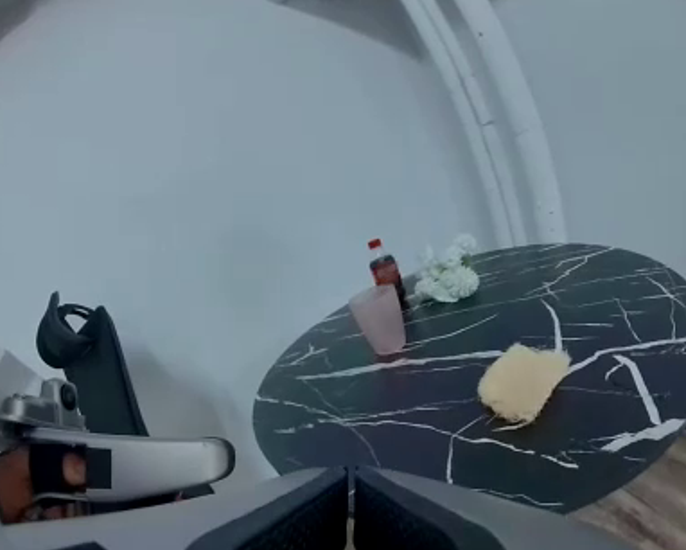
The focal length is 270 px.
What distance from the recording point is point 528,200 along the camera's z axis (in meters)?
0.714

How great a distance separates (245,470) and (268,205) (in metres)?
1.062

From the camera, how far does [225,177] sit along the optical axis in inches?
35.67

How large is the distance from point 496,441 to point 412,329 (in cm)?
29.4

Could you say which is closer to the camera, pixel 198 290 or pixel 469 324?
pixel 469 324

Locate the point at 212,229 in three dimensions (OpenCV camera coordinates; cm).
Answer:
(-44.2, -16.8, 89.8)

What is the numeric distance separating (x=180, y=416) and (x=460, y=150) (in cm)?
153.7

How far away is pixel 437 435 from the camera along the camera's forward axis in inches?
8.35

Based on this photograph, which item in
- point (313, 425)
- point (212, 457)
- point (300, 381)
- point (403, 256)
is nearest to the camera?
point (212, 457)

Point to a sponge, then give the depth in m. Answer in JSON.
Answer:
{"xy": [527, 380], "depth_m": 0.203}

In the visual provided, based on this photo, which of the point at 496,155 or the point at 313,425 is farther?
the point at 496,155

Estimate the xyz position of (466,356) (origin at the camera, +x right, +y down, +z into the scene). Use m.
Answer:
(0.160, 0.101, 0.318)

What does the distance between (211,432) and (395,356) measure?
915 millimetres

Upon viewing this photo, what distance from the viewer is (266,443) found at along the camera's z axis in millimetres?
302

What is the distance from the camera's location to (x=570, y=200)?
0.645m

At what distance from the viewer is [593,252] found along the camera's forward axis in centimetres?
46.3

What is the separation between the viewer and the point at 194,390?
87.5 cm

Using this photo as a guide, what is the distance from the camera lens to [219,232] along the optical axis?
905 mm
